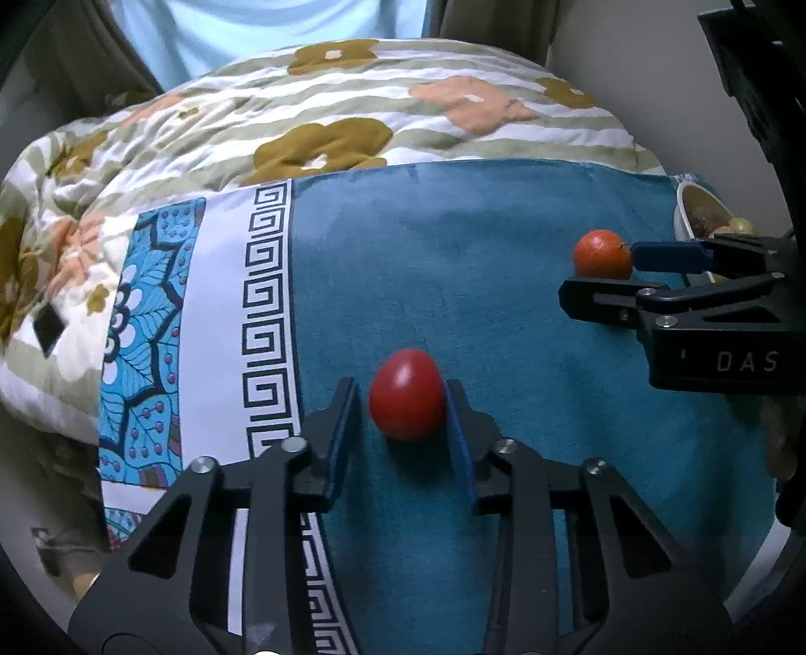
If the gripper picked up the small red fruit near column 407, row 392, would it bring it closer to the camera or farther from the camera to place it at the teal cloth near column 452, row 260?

Farther.

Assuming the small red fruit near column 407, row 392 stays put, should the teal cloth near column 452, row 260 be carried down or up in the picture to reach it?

Down.

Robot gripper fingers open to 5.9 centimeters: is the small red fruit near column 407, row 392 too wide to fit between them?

No.

